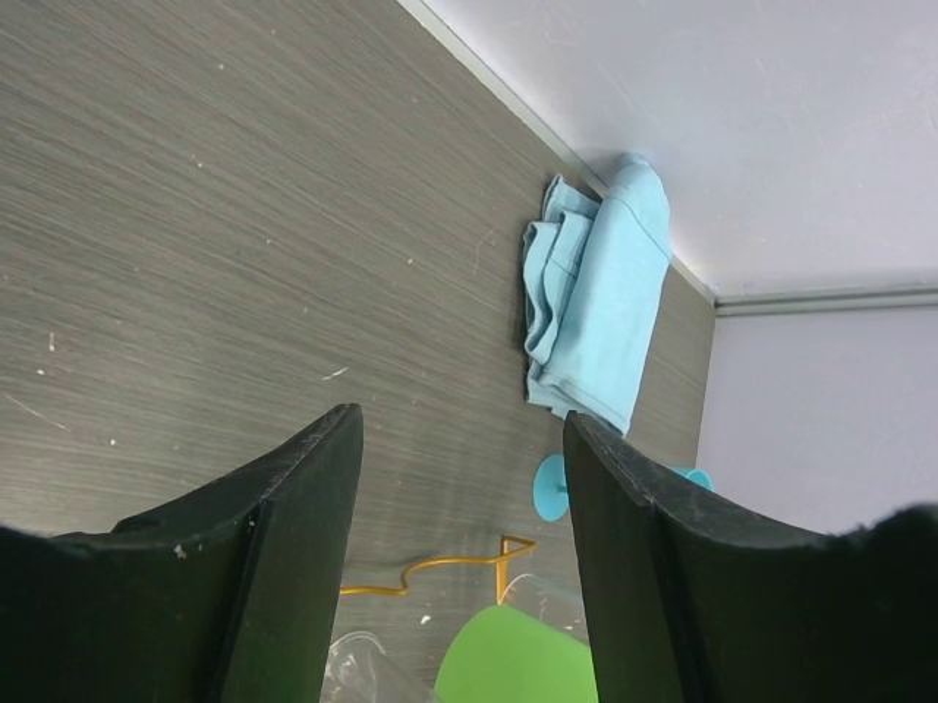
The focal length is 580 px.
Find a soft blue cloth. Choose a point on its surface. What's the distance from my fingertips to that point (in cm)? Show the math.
Where the fingertips would meet: pixel (461, 419), depth ≈ 14.9 cm
Soft blue cloth: pixel (597, 259), depth ≈ 62.4 cm
Forward = object depth - fingertip depth = 62.4 - 14.9 = 47.5 cm
Right of the fingertips ≈ 14.1 cm
Down from the fingertips ≈ -11.9 cm
Straight-line distance = √(forward² + right² + down²) = √(47.5² + 14.1² + (-11.9)²) = 51.0 cm
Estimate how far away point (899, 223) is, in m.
0.70
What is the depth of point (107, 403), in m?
0.34
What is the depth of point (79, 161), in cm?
33.2
